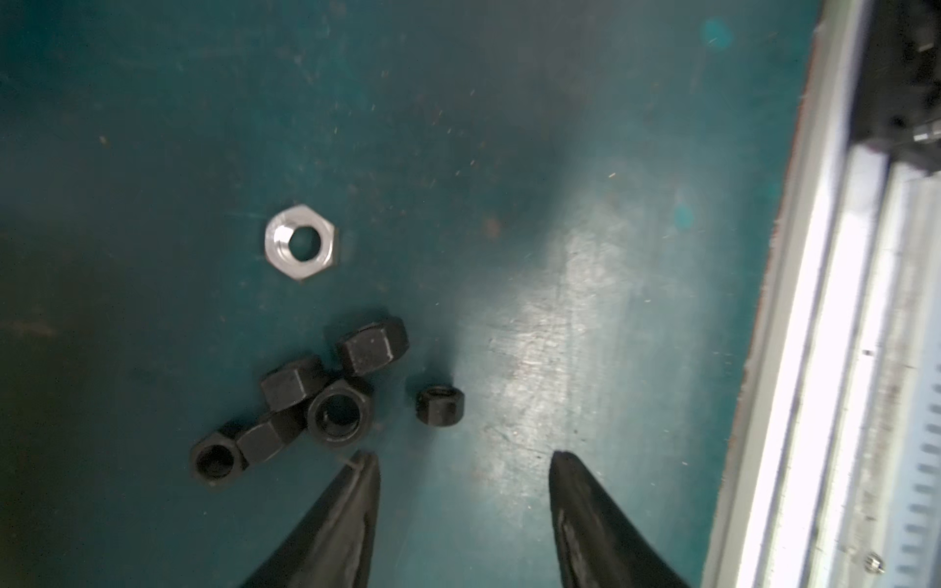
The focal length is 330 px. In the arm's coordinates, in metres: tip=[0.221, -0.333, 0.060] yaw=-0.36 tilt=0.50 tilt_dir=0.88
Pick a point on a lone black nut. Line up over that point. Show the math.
Lone black nut: at (439, 405)
Going straight down, the gripper lands at: (450, 424)
Error right in the image ≈ -0.005 m
Error up in the image ≈ 0.007 m
Image right, in the arm's axes = (cos(yaw), sin(yaw)) = (cos(-0.36), sin(-0.36)) = (0.936, -0.352)
Image up, in the arm's axes = (-sin(yaw), cos(yaw)) = (0.352, 0.936)
Move = error right * image right + error up * image up = -0.005 * (0.936, -0.352) + 0.007 * (0.352, 0.936) = (-0.002, 0.008) m
New position = tip + move = (0.221, -0.333) + (-0.002, 0.008) = (0.219, -0.325) m
Distance to move = sqrt((-0.002)^2 + 0.008^2) = 0.008 m
Lined up before moving (within 0.02 m)? 0.008 < 0.02, so yes
